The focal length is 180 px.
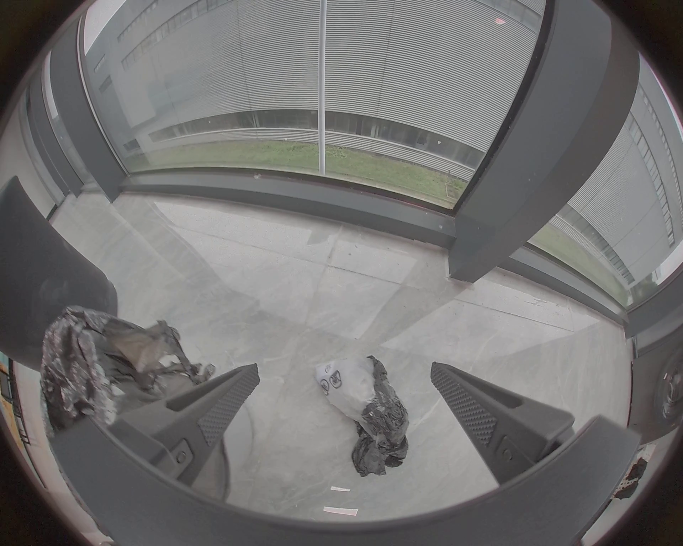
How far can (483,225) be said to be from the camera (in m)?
0.271

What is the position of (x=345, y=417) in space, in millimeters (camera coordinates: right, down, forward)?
(8, 225, 248)

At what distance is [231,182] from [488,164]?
596 millimetres

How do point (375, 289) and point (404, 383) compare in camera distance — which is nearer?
point (404, 383)

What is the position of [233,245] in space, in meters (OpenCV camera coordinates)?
(-0.242, -0.066, 0.379)

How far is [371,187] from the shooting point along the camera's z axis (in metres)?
0.411

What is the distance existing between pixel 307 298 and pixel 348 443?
256 millimetres

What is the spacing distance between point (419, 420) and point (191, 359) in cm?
40.8

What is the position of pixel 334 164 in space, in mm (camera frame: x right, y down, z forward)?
(-14, -254, 388)

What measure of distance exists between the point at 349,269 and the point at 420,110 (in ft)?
1.092

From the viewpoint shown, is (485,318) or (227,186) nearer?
(485,318)

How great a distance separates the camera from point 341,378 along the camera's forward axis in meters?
0.217

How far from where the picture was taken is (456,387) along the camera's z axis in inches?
2.66

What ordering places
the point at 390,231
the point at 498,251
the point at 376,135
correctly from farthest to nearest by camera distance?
the point at 390,231
the point at 376,135
the point at 498,251

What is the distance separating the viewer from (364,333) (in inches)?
12.42

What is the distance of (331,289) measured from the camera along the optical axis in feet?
1.149

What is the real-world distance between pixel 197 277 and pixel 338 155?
15.91 inches

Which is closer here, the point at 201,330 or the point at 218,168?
the point at 201,330

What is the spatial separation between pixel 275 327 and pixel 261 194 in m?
0.312

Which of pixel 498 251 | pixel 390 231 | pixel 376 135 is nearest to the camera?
pixel 498 251

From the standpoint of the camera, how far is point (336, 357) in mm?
293

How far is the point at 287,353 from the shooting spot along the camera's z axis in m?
0.292

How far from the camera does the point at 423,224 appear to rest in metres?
0.380
